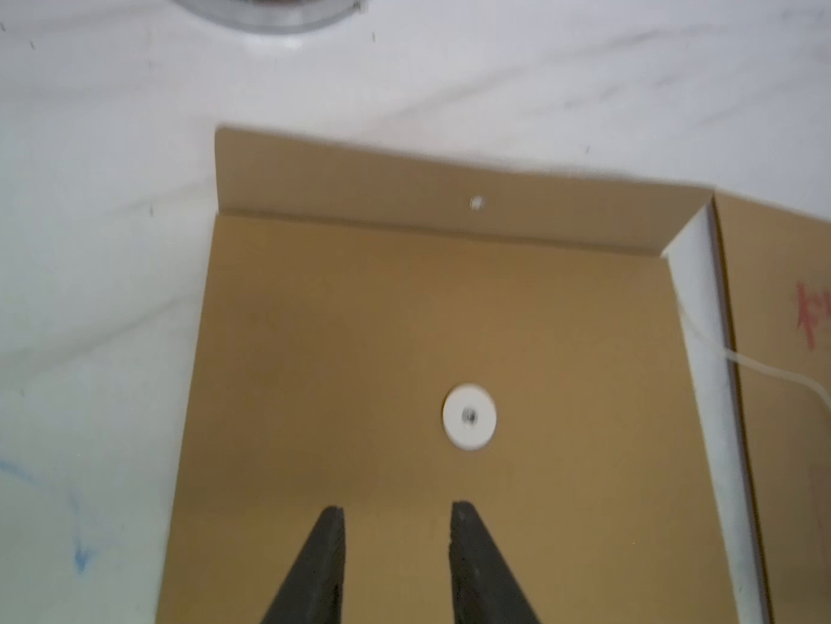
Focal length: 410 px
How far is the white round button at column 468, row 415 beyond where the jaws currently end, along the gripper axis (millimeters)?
74

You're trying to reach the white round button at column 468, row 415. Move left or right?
right

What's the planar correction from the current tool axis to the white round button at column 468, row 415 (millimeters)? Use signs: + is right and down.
(38, 38)

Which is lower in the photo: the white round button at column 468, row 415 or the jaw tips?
the jaw tips

